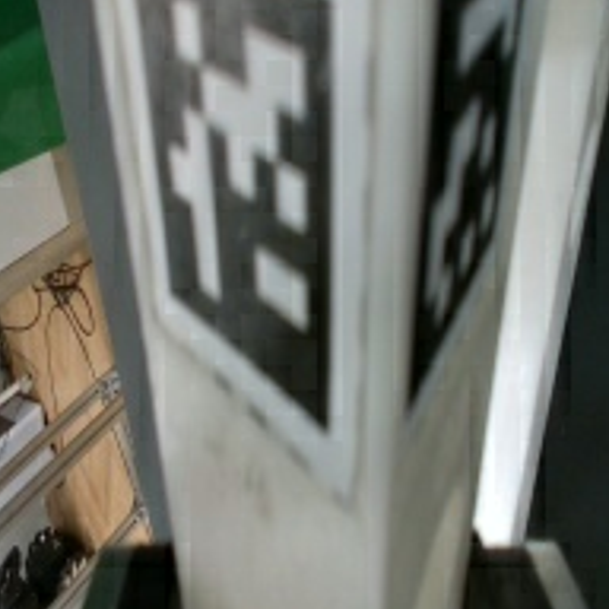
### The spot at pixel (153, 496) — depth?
approximately 34.2 cm

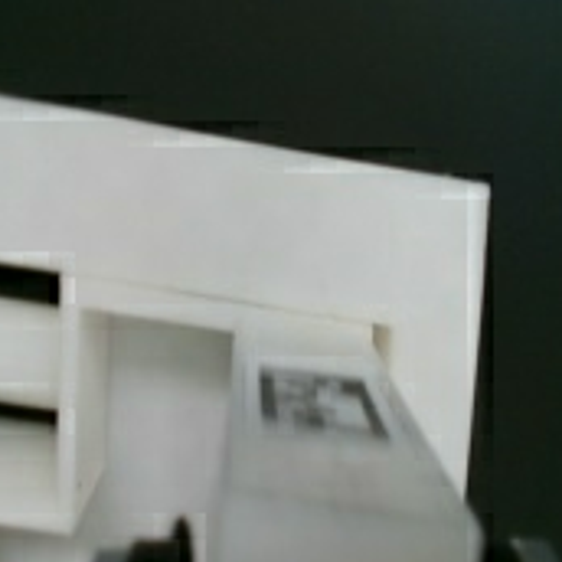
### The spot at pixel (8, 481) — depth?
approximately 12.6 cm

